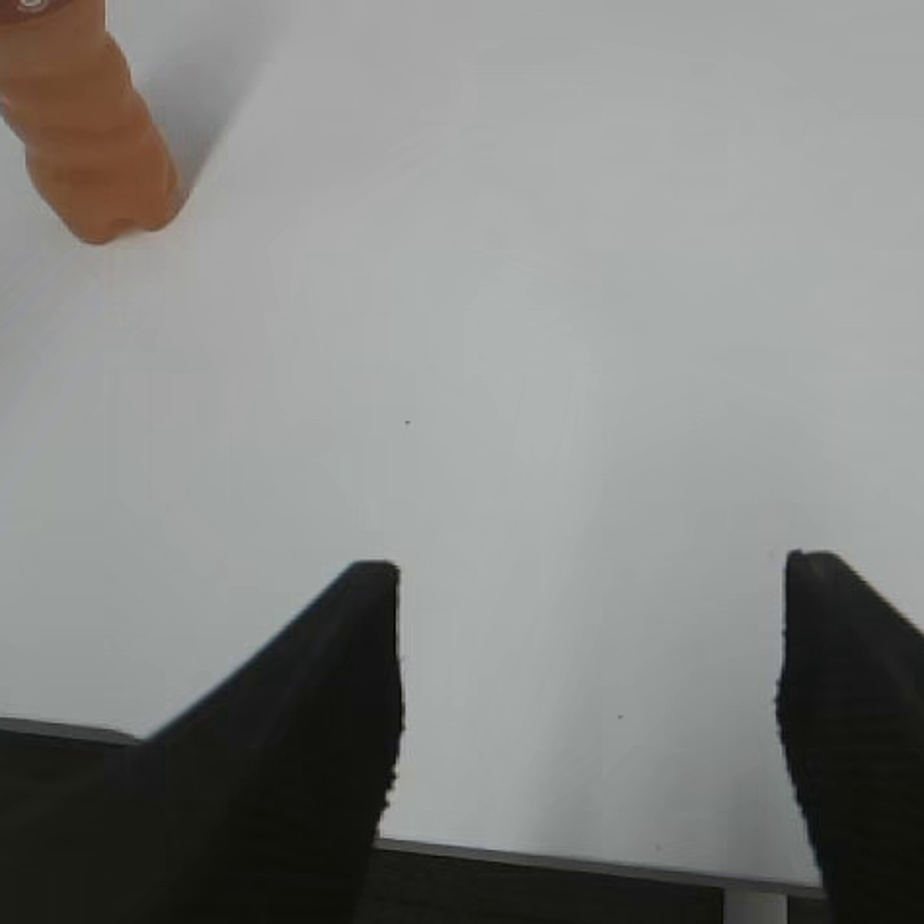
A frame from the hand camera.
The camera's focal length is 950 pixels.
How big is the gap between the gripper tips and the bottle at pixel column 86, row 137 in centimetres? Leave out the unit. Answer: 40
